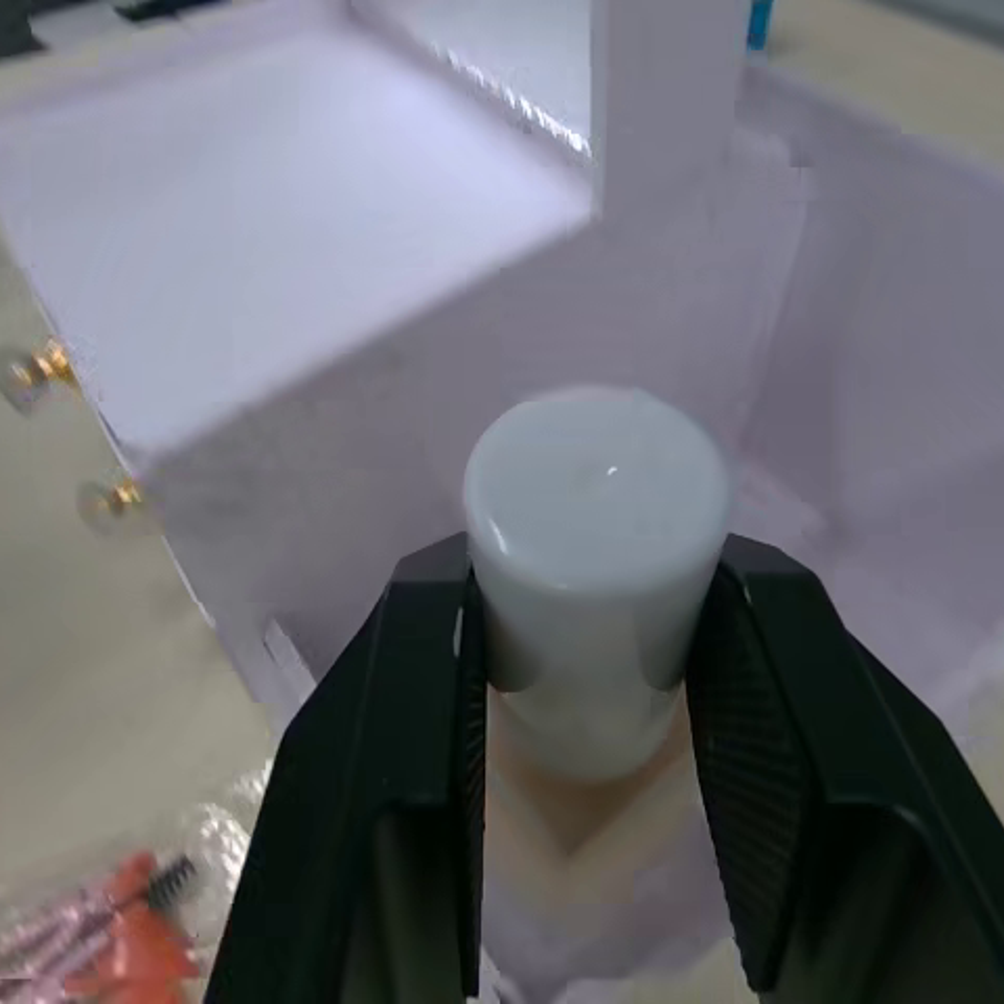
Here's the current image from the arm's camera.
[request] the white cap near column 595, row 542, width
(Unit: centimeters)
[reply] It measures about 2.1 centimeters.
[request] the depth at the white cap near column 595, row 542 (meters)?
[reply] The white cap near column 595, row 542 sits about 0.074 meters away.
